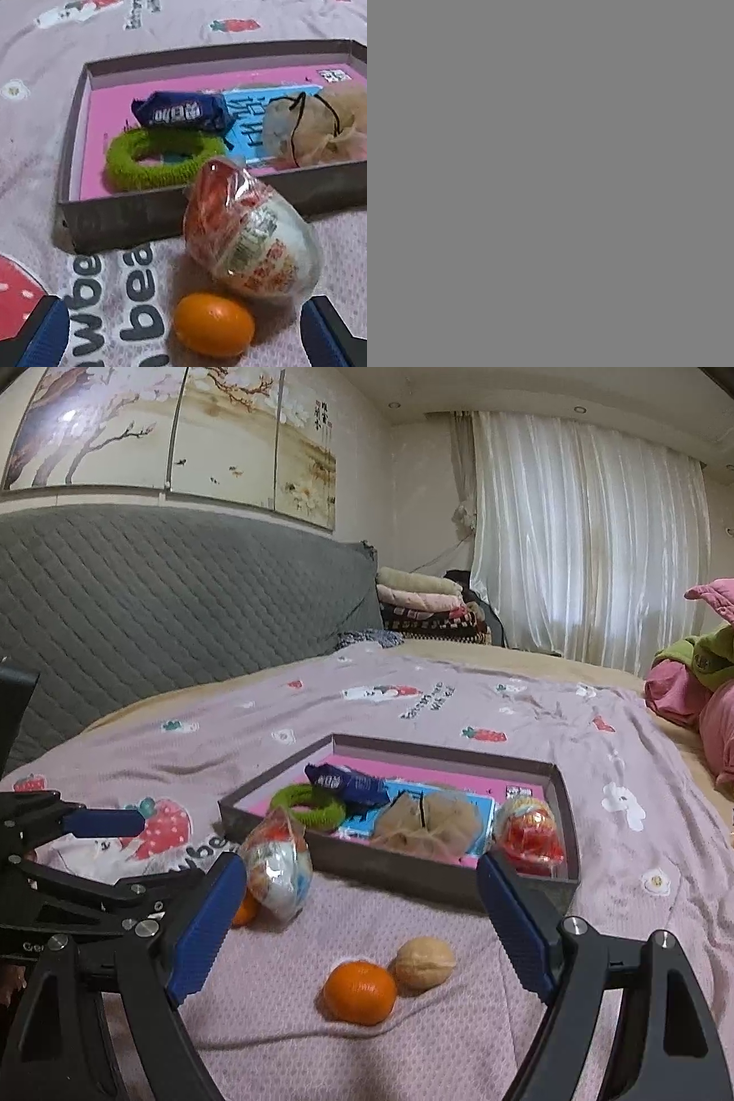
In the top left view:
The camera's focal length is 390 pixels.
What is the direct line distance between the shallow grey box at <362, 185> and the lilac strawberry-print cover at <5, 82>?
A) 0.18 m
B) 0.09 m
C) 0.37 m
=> C
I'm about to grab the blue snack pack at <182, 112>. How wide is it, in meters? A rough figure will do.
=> 0.03 m
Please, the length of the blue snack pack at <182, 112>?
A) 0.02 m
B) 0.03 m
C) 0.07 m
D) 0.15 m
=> C
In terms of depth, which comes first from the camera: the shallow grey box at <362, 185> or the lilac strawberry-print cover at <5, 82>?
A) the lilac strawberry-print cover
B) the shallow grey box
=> B
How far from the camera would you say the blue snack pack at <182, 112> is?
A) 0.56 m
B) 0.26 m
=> B
